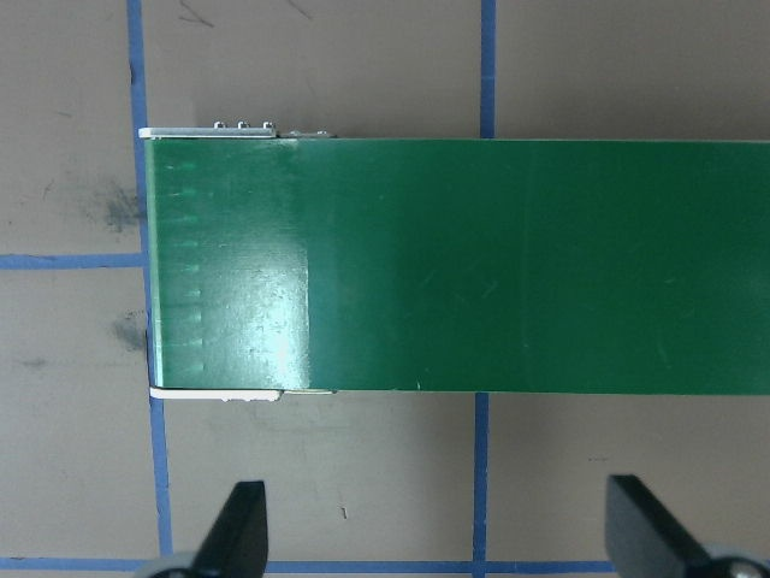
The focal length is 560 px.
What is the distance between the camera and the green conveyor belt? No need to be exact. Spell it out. thirty-three centimetres
